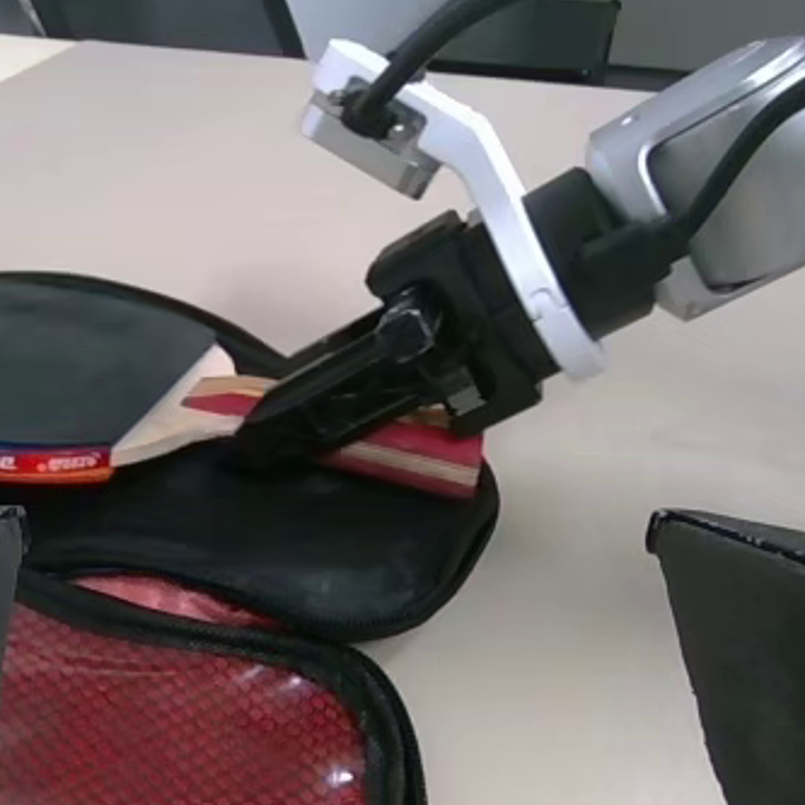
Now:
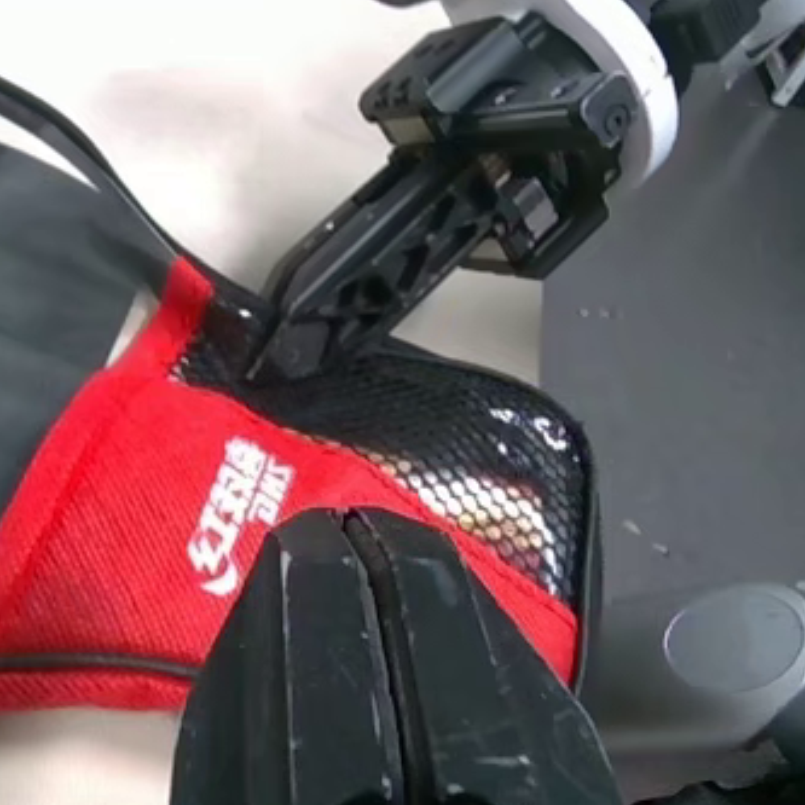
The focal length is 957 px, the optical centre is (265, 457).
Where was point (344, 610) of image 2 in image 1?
on the gripper
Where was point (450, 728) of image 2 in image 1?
on the gripper
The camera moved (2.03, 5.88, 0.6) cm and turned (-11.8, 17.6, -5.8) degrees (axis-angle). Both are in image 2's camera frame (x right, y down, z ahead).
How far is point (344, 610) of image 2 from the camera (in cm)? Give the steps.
In image 1: it moves with the camera, so can't triangulate
Depth ≈ 7.3 cm
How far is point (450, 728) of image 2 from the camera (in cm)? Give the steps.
In image 1: it moves with the camera, so can't triangulate
Depth ≈ 6.3 cm
